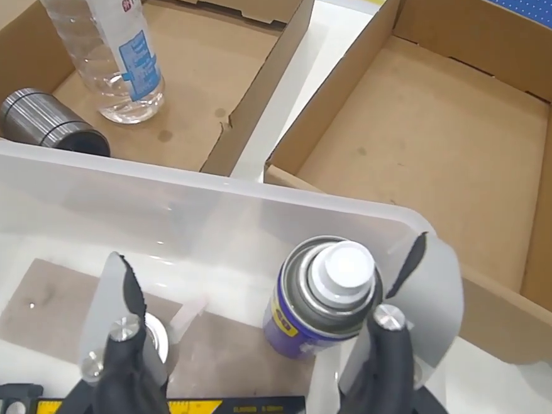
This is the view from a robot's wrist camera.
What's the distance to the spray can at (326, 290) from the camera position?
11.0 centimetres.
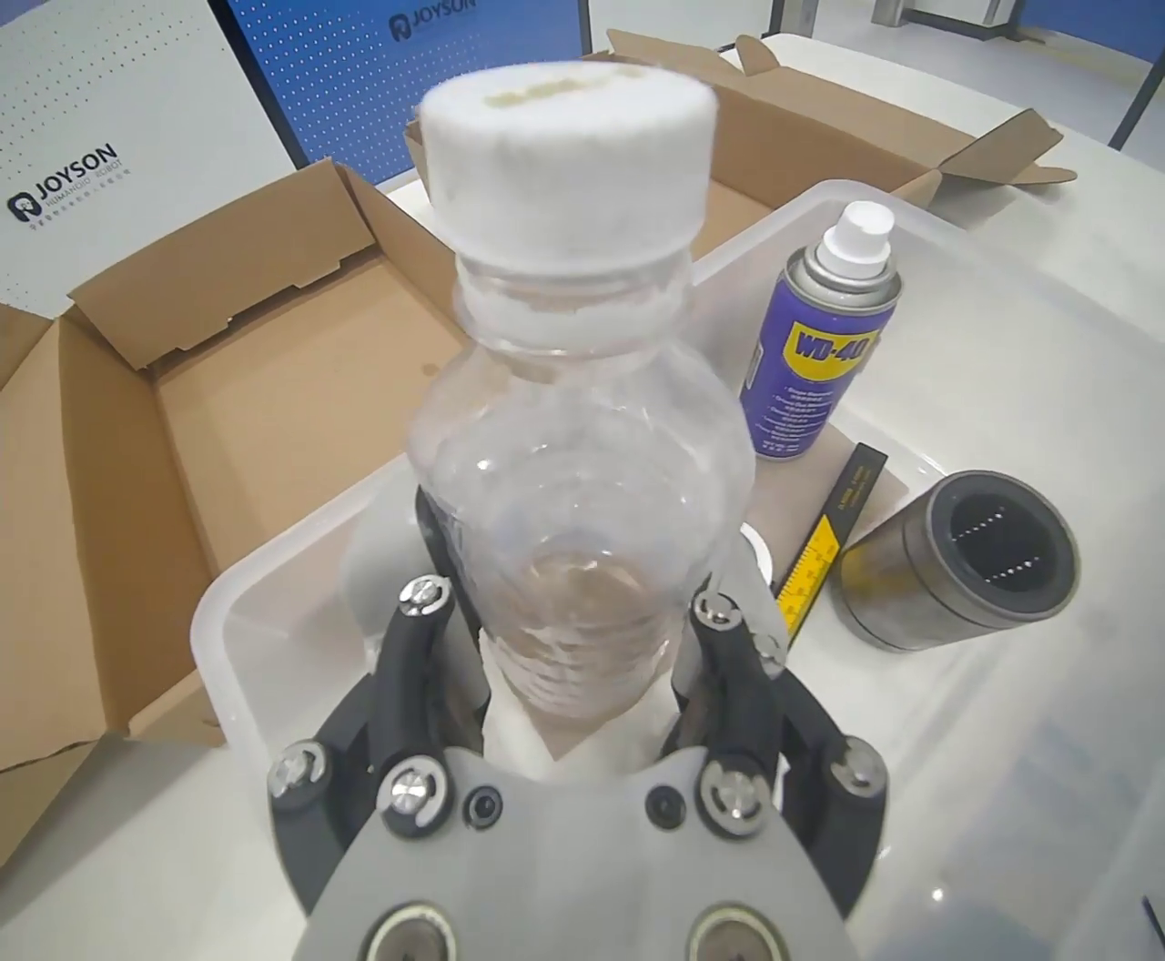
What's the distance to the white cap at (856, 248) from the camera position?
14.2 centimetres.
